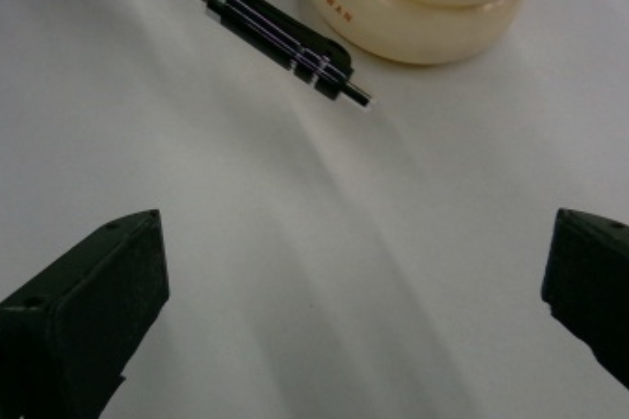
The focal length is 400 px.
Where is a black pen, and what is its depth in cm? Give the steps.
Location: (299, 49)
Opposite edges: (255, 46), (279, 11)
Span in pixels = sqrt((279 - 255)^2 + (46 - 11)^2) = 42 px
Actual span: about 1.3 cm
Depth = focal length * actual span / span in pixels = 400 * 1.3 / 42 = 12.4 cm
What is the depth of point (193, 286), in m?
0.131
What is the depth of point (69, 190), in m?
0.137
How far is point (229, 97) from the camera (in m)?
0.161
